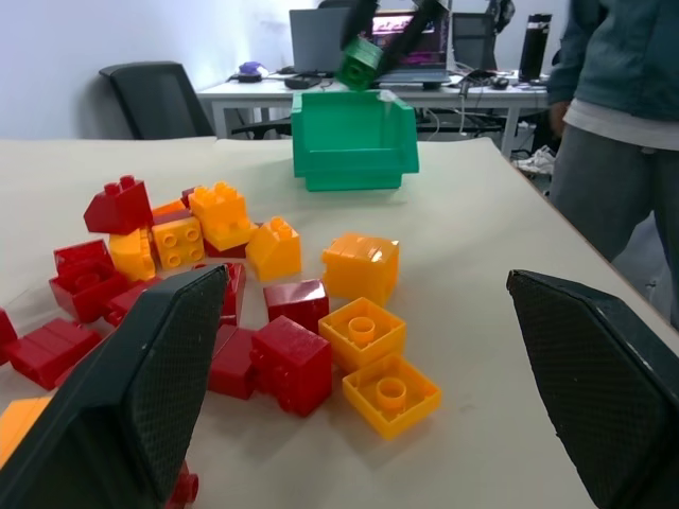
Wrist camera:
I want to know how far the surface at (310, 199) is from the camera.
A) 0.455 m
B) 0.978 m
A
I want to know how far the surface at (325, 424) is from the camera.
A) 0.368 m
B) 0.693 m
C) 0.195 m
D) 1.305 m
C
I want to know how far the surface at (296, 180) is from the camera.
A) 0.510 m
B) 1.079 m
A
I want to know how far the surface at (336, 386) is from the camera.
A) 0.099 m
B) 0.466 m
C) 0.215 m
C
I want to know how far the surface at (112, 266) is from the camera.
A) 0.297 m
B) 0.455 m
A
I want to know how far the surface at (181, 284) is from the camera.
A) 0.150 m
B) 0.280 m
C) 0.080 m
C
